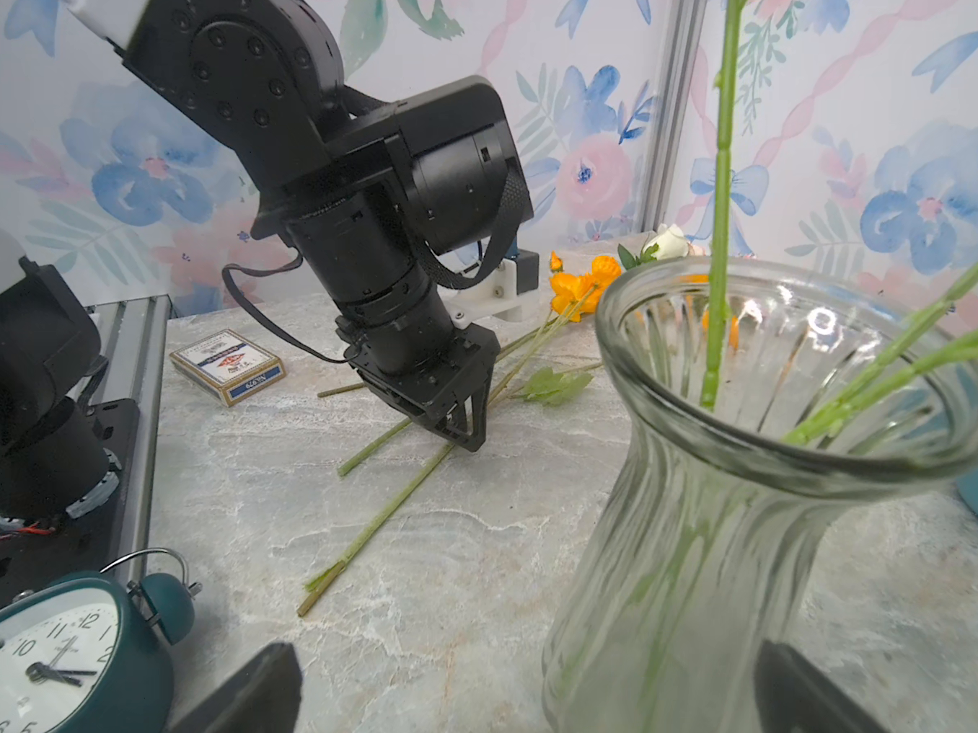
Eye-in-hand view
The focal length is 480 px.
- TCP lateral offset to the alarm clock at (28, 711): left: 21 cm
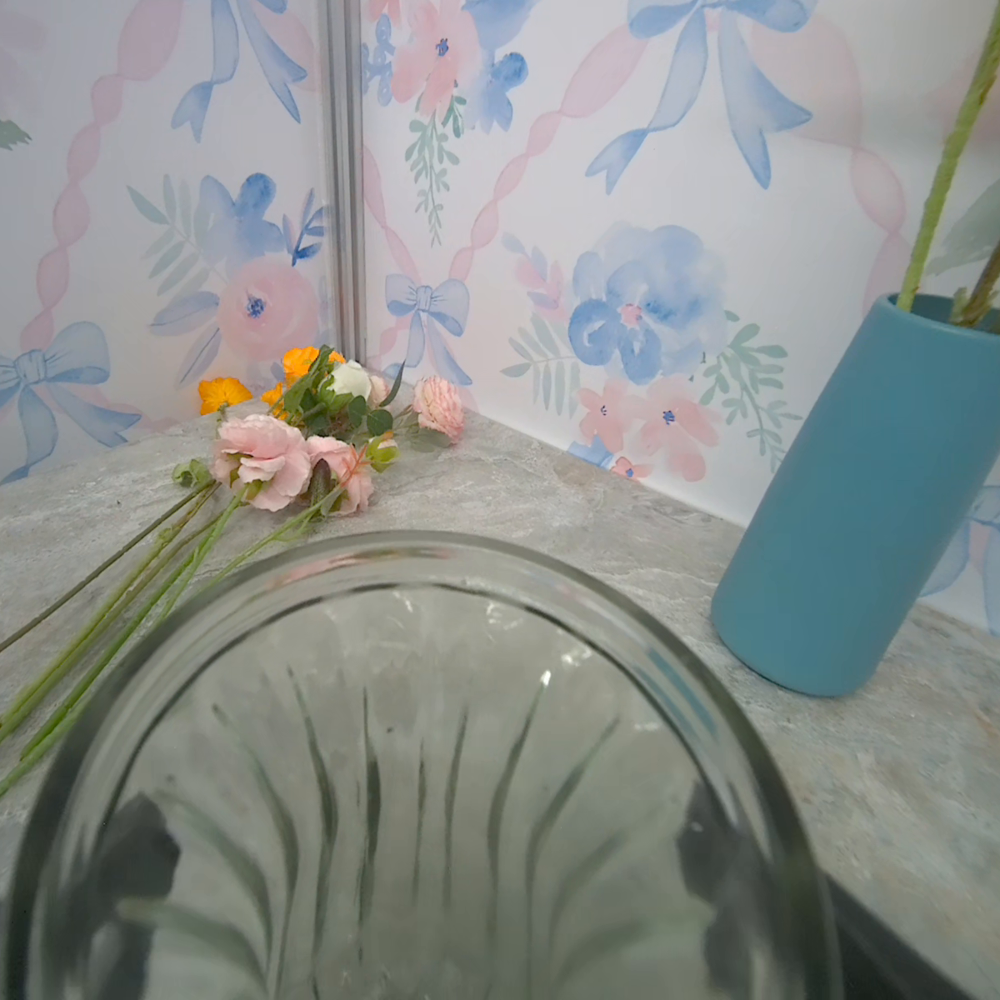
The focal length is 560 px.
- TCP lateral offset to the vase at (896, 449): right: 24 cm
